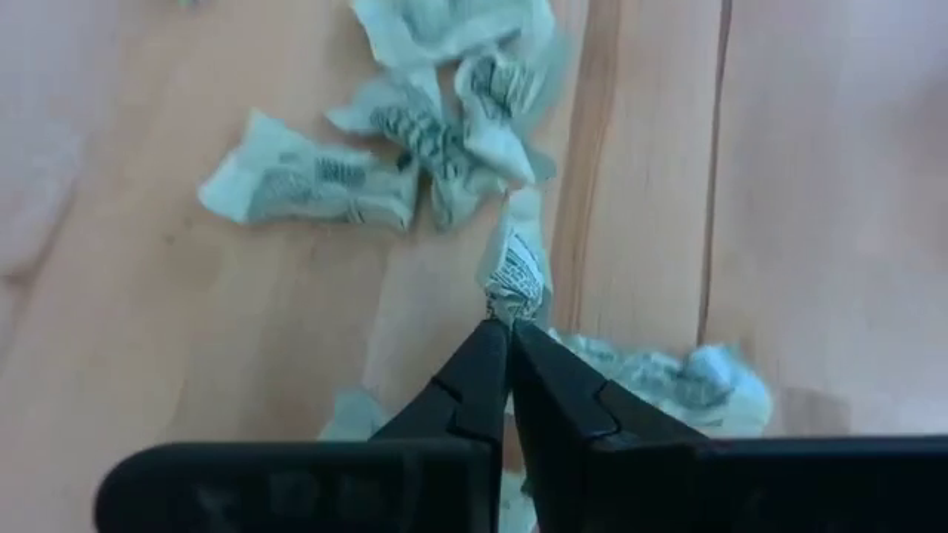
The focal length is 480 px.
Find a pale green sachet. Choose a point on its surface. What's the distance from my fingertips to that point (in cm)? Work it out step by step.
Where the fingertips would meet: pixel (517, 347), depth ≈ 10.9 cm
Pale green sachet: pixel (285, 176), depth ≈ 12.9 cm
Ahead = object depth − fingertip depth = 12.9 − 10.9 = 2.0 cm
Right of the fingertips ≈ -6.0 cm
Down from the fingertips ≈ -4.2 cm
Total distance = √(ahead² + right² + down²) = √(2.0² + (-6.0)² + (-4.2)²) = 7.6 cm
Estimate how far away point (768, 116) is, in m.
0.149
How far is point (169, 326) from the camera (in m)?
0.123
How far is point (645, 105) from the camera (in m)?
0.147
